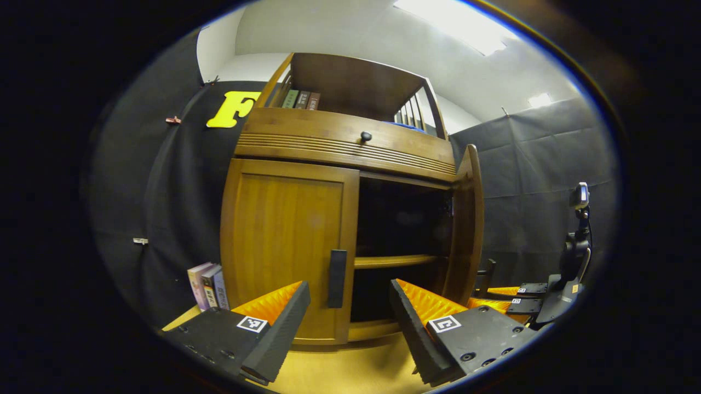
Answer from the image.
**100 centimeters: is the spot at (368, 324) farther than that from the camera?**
no

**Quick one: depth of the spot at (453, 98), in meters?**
1.606 meters

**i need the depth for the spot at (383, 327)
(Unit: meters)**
0.399 meters

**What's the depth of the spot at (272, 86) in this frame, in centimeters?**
39.3 centimeters

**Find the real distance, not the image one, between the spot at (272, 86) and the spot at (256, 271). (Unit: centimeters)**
57.6 centimeters

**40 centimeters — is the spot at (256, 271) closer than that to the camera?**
yes

